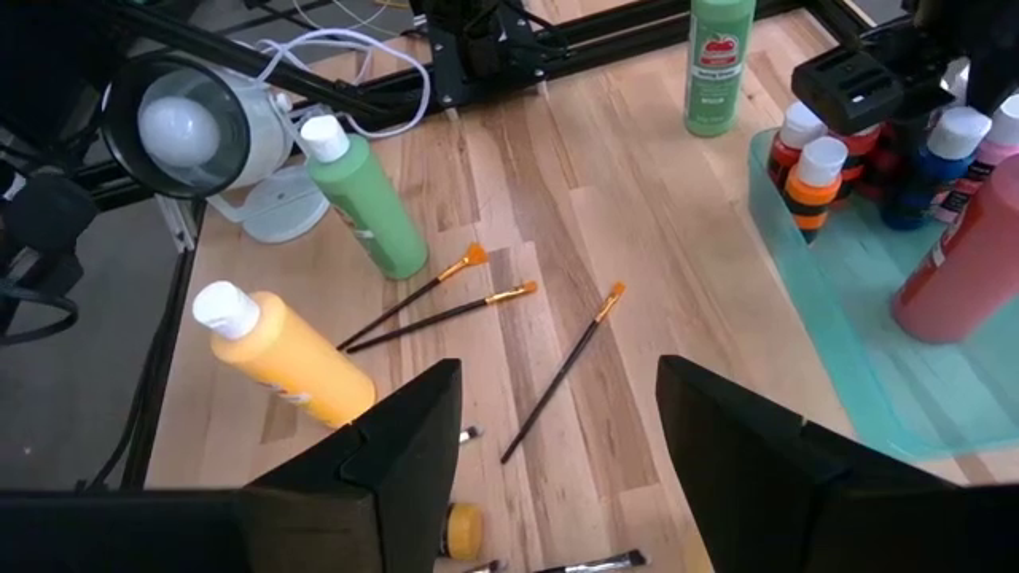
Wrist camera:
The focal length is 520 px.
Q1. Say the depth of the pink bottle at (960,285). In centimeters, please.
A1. around 30.7 cm

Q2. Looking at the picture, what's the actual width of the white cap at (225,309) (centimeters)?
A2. around 3.5 cm

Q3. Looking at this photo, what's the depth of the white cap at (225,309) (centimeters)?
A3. around 29.1 cm

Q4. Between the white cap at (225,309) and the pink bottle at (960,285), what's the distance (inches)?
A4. around 17.0 in

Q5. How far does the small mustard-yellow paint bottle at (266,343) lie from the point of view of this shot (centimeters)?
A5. around 30.7 cm

